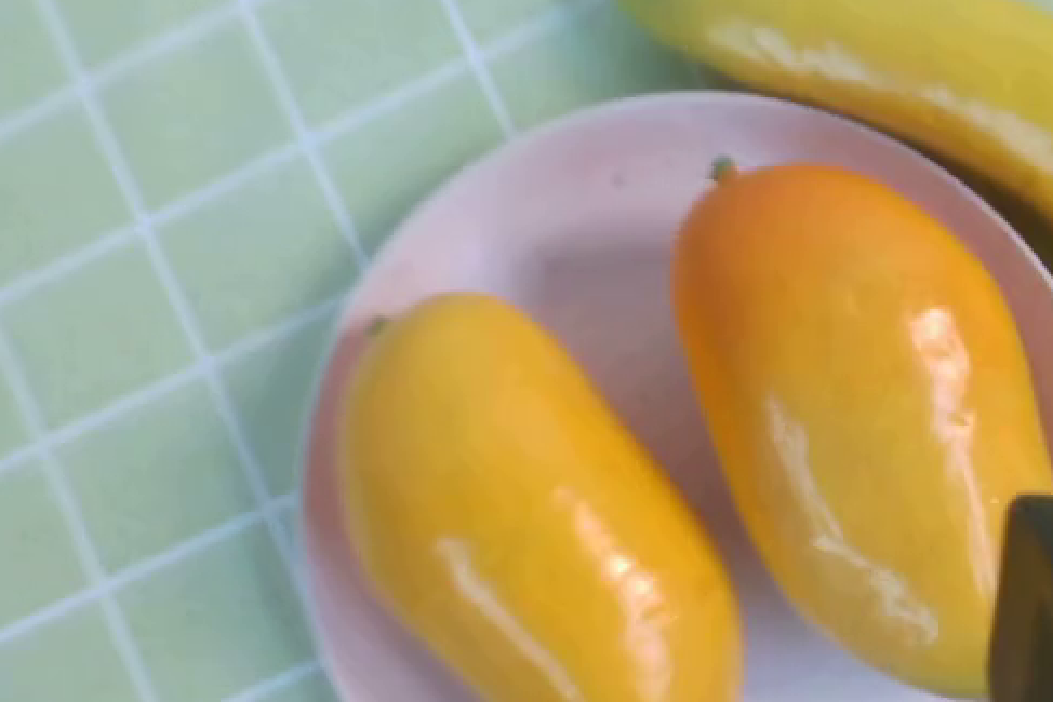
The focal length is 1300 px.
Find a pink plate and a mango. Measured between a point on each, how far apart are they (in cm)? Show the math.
Pink plate: pixel (561, 227), depth ≈ 31.3 cm
Mango: pixel (855, 348), depth ≈ 24.5 cm
Offset in the image plane ≈ 6.5 cm
Depth offset = 31.3 - 24.5 = 6.8 cm
Total distance = √(offset in the image plane² + depth offset²) = √(6.5² + 6.8²) = 9.4 cm
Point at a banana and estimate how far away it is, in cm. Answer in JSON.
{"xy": [974, 76], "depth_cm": 26.6}
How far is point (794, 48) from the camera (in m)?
0.279
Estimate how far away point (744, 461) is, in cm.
25.9
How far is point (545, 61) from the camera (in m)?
0.320
